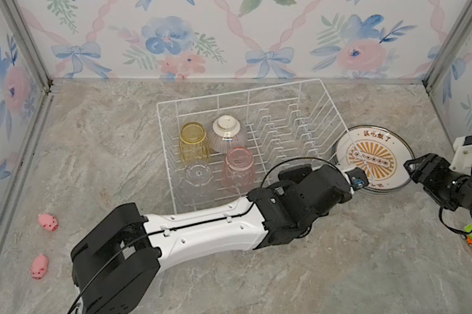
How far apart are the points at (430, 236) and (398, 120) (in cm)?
34.7
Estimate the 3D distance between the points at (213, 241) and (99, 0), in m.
0.77
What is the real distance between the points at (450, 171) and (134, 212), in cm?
61.3
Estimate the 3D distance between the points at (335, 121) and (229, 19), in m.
0.39
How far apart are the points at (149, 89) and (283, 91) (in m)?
0.40
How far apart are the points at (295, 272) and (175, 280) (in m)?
0.26
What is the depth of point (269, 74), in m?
1.26
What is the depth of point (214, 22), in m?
1.11
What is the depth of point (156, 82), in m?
1.23
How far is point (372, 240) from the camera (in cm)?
91.7
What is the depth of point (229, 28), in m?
1.13
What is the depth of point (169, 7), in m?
1.07
